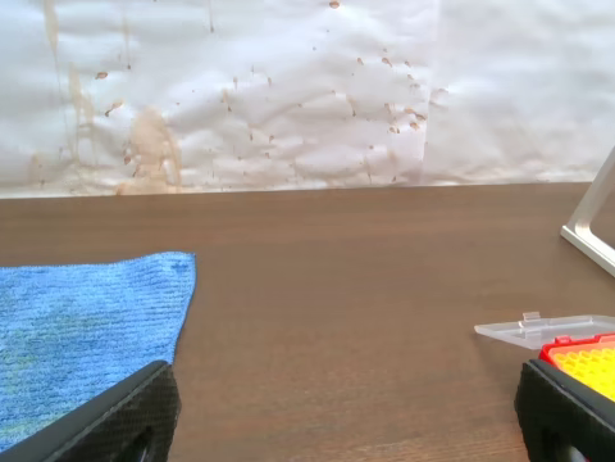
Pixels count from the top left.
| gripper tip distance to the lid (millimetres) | 325 |
